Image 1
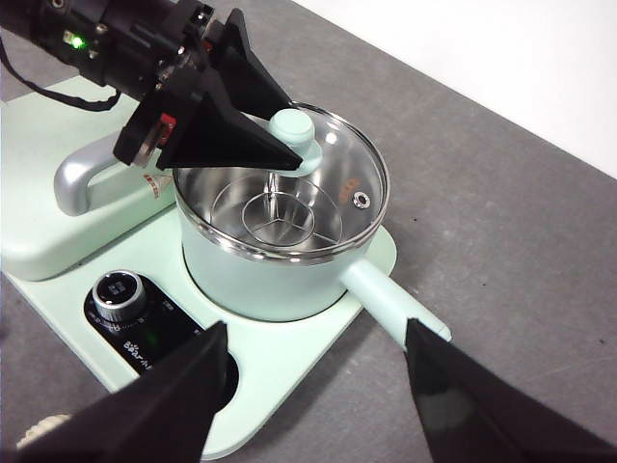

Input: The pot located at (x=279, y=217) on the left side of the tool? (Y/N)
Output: Y.
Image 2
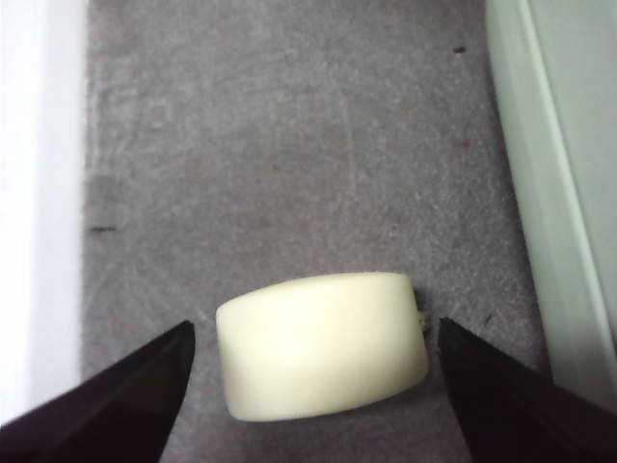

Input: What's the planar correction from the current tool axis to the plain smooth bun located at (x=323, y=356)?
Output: Right: 0.1 cm and down: 0.1 cm.
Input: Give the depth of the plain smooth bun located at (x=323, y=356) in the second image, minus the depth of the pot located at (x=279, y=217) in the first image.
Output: -23.0 cm.
